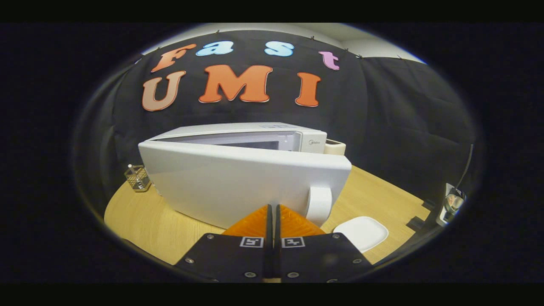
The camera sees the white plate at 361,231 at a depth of 23.2 centimeters.
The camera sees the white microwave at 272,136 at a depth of 30.3 centimeters.
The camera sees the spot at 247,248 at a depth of 6.3 centimeters.
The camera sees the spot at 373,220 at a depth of 25.6 centimeters.
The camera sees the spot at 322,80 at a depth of 72.2 centimeters.
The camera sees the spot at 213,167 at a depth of 14.4 centimeters.
